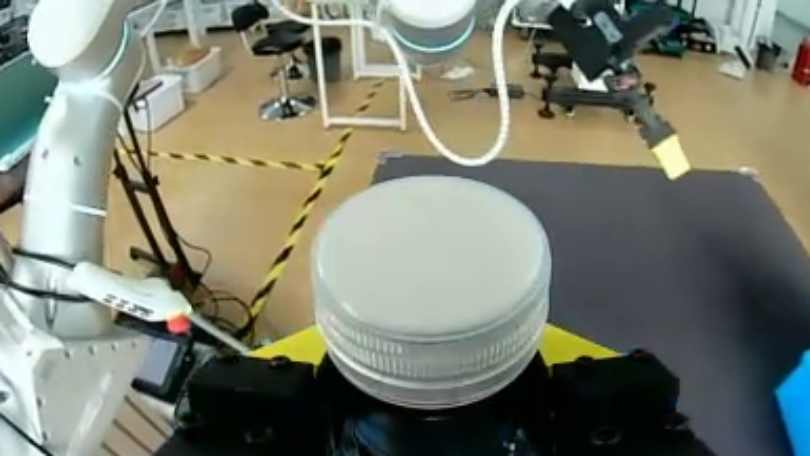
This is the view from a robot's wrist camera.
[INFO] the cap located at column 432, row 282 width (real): 0.041 metres
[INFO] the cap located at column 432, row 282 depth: 0.075 metres
